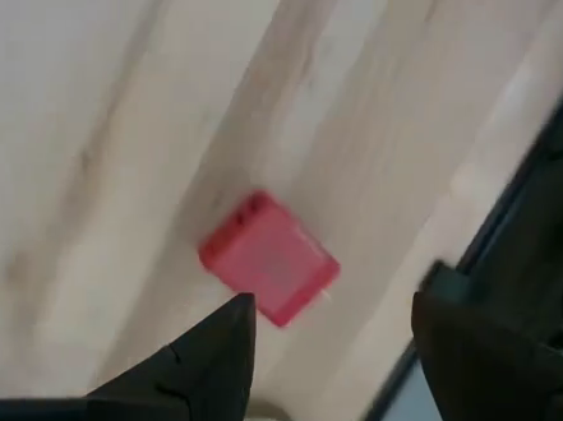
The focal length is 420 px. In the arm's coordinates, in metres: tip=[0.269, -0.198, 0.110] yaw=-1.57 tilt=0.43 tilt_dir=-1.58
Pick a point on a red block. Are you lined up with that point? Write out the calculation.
Red block: at (263, 255)
Going straight down, the gripper lands at: (221, 201)
Offset right in the picture: about 0.012 m
Offset up in the picture: about -0.022 m
Picture right, in the arm's axes = (cos(yaw), sin(yaw)) = (cos(-1.57), sin(-1.57)) = (0.001, -1.000)
Picture up, in the arm's axes = (-sin(yaw), cos(yaw)) = (1.000, 0.001)
Move = offset right * picture right + offset up * picture up = 0.012 * (0.001, -1.000) + (-0.022) * (1.000, 0.001) = (-0.022, -0.012) m
New position = tip + move = (0.269, -0.198) + (-0.022, -0.012) = (0.247, -0.210) m
Distance to move = sqrt((-0.022)^2 + (-0.012)^2) = 0.025 m
Lined up (within 0.02 m)? 0.025 >= 0.02, so no
